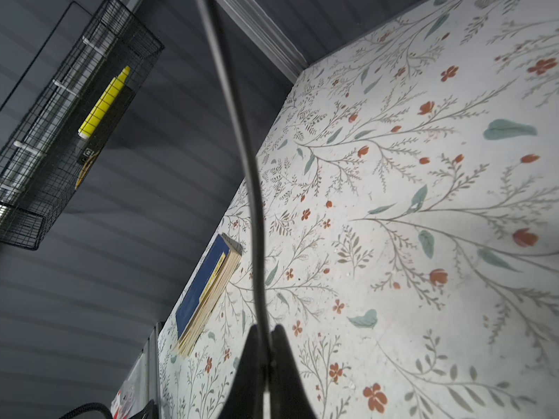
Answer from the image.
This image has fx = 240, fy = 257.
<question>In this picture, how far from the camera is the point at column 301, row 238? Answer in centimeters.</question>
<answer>31.4cm</answer>
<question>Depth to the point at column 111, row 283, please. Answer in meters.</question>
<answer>0.526m</answer>
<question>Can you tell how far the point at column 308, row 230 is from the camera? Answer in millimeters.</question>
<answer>310mm</answer>
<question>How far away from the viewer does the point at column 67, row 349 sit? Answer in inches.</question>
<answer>20.0in</answer>
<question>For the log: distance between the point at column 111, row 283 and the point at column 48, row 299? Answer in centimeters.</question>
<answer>11.3cm</answer>
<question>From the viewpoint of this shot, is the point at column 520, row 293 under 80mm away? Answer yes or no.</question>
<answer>no</answer>
